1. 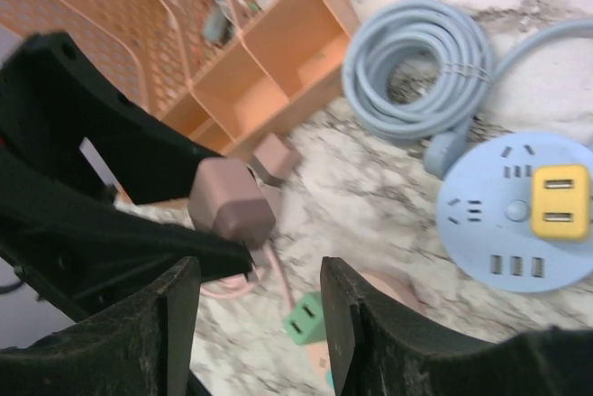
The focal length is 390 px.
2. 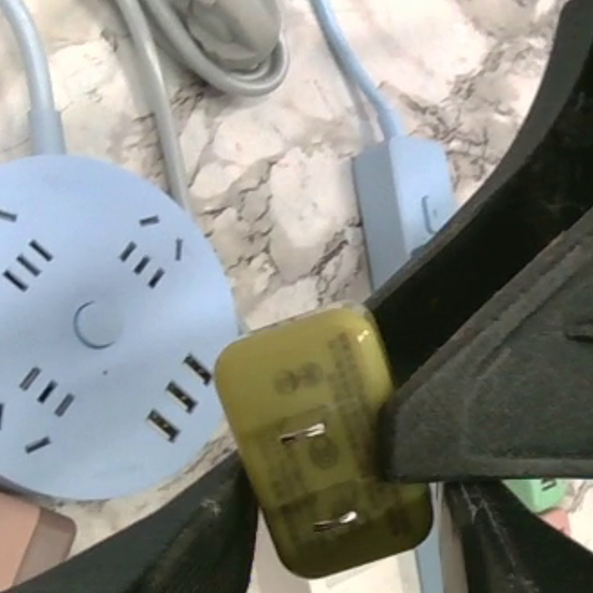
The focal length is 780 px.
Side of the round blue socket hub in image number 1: right.
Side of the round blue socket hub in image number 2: left.
